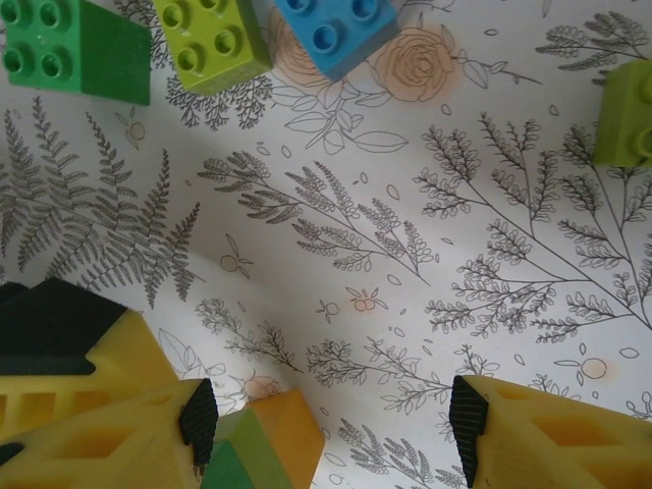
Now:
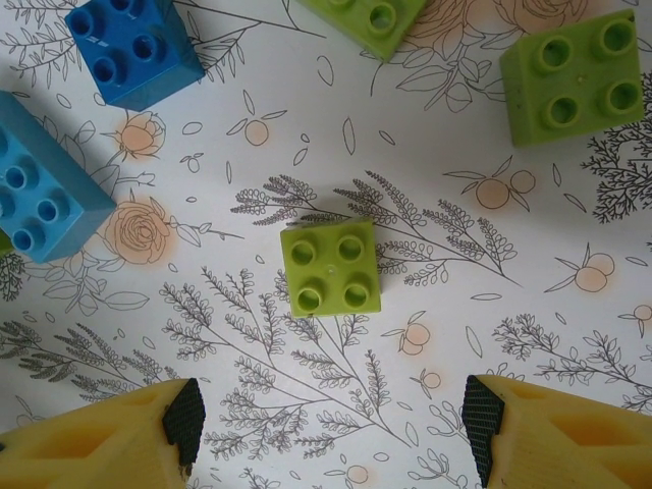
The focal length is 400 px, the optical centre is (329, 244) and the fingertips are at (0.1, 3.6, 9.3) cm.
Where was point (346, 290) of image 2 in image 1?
out of view
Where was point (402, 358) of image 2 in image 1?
out of view
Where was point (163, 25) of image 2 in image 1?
out of view
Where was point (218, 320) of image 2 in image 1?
[483, 175]
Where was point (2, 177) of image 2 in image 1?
out of view
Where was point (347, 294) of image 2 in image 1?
out of view
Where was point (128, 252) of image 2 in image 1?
[398, 86]
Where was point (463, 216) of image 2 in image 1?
out of view
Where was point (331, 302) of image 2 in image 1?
out of view
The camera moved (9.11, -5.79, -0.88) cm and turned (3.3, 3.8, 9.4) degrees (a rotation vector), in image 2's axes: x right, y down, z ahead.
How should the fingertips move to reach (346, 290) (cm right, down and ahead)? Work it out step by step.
Same point in image 1: out of view, so can't triangulate
Depth by eye ≈ 13.3 cm
Right of the camera = (x - centre x) · depth / focal length = (346 - 329) · 13.3 / 400 = 0.6 cm
Down from the camera = (y - centre y) · depth / focal length = (290 - 244) · 13.3 / 400 = 1.5 cm
Offset = (right, down, depth) - fingertips = (0.6, 1.5, 13.3) - (0.1, 3.6, 9.3) = (0.5, -2.1, 4.0) cm
Between the fingers? no
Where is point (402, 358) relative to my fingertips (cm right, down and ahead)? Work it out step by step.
Same point in image 1: out of view, so can't triangulate
Depth by eye ≈ 15.9 cm
Right of the camera = (x - centre x) · depth / focal length = (402 - 329) · 15.9 / 400 = 2.9 cm
Down from the camera = (y - centre y) · depth / focal length = (358 - 244) · 15.9 / 400 = 4.5 cm
Offset = (right, down, depth) - fingertips = (2.9, 4.5, 15.9) - (0.1, 3.6, 9.3) = (2.8, 0.9, 6.6) cm
Between the fingers? no
